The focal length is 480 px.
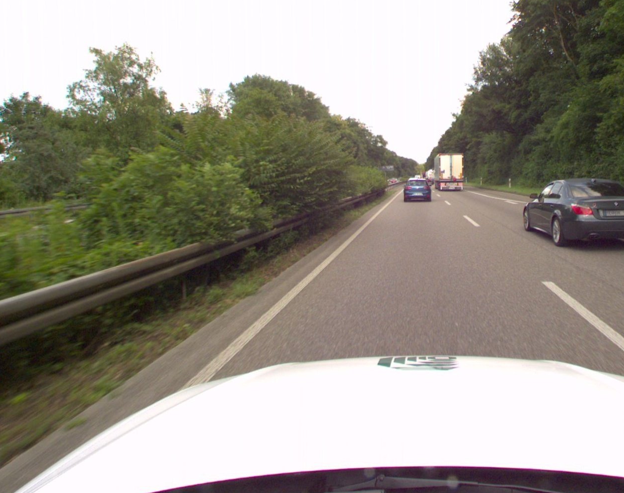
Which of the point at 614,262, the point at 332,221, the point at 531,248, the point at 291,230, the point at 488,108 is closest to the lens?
the point at 614,262

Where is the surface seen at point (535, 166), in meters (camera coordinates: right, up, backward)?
(21.45, 7.34, -42.56)

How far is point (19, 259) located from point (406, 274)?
4.93 metres

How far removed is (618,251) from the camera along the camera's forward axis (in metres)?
8.52

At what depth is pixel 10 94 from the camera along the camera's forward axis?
5742cm

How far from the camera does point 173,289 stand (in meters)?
6.71

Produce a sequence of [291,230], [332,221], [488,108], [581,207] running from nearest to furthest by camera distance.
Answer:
[581,207]
[291,230]
[332,221]
[488,108]

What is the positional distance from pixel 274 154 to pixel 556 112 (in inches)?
1385

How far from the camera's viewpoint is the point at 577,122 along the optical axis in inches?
1054

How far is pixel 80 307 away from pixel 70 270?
25.1 inches

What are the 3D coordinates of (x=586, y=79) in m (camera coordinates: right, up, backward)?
(17.11, 10.17, -26.33)

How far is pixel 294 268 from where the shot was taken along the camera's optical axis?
28.4 feet

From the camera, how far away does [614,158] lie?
81.8 feet

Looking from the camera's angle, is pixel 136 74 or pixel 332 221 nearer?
pixel 332 221

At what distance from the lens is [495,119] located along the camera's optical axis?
166ft

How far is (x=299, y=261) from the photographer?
9.44m

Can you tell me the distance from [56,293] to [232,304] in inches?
95.1

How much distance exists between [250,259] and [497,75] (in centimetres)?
5161

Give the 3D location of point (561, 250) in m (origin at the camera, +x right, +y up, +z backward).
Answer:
(4.97, -0.13, -8.92)

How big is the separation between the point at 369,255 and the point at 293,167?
2.47 metres

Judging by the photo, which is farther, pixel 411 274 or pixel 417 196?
pixel 417 196

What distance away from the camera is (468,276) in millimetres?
7158

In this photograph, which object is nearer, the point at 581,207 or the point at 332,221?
the point at 581,207
